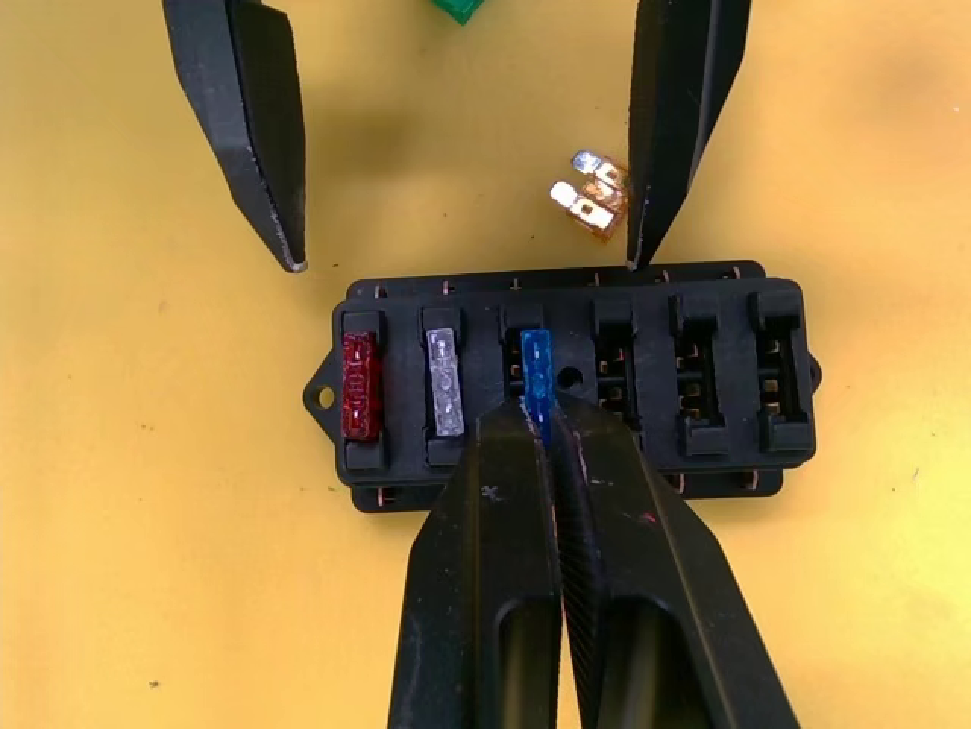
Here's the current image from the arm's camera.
The blue fuse at (534,366) is not as close as the red fuse at (360,388) to which side edge of the photo, left or right?
=> Left
If the blue fuse at (534,366) and the red fuse at (360,388) traded places, would the red fuse at (360,388) end up to the right or left of the blue fuse at (534,366)?
=> Right
